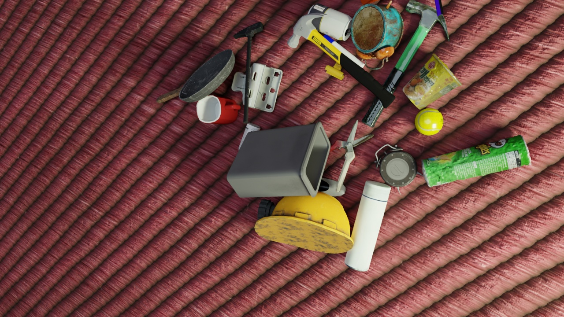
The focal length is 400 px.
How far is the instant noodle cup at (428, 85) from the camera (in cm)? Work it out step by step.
Edge pixels: (408, 99), (447, 67)
Physical size parallel to the image plane ≈ 12.0 cm
Size in the image = √((447 - 408)² + (99 - 67)²) = 50 px
Distance from the camera = focal length · physical size / size in the image = 400 · 12.0 / 50 = 96.0 cm
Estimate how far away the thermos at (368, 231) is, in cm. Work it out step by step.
Edge pixels: (378, 182), (355, 269)
Physical size parallel to the image plane ≈ 23.6 cm
Size in the image = √((378 - 355)² + (269 - 182)²) = 90 px
Distance from the camera = focal length · physical size / size in the image = 400 · 23.6 / 90 = 104.9 cm
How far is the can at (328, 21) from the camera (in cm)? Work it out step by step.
Edge pixels: (307, 13), (350, 30)
Physical size parallel to the image plane ≈ 11.9 cm
Size in the image = √((350 - 307)² + (30 - 13)²) = 46 px
Distance from the camera = focal length · physical size / size in the image = 400 · 11.9 / 46 = 103.5 cm
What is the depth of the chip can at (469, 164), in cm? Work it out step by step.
Edge pixels: (423, 174), (528, 148)
Physical size parallel to the image plane ≈ 25.1 cm
Size in the image = √((528 - 423)² + (174 - 148)²) = 108 px
Distance from the camera = focal length · physical size / size in the image = 400 · 25.1 / 108 = 93.0 cm
